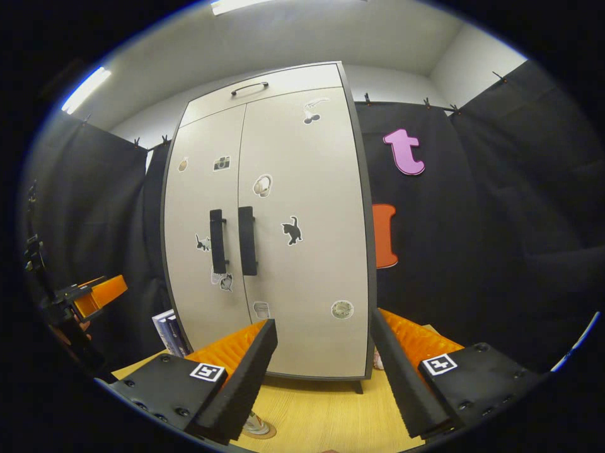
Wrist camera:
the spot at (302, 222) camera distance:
38.0 centimeters
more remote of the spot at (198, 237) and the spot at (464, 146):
the spot at (464, 146)
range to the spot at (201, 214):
42.9 centimeters
